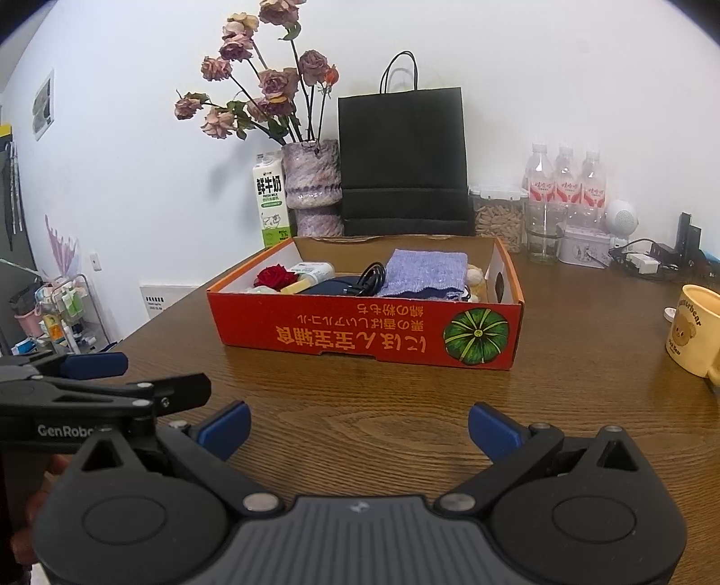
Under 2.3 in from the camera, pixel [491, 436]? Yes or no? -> No
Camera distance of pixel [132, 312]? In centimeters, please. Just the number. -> 129.4
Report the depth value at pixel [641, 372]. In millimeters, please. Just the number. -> 259
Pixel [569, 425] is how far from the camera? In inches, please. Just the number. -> 8.8
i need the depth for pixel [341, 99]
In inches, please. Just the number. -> 22.1
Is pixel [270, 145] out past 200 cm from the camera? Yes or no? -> No
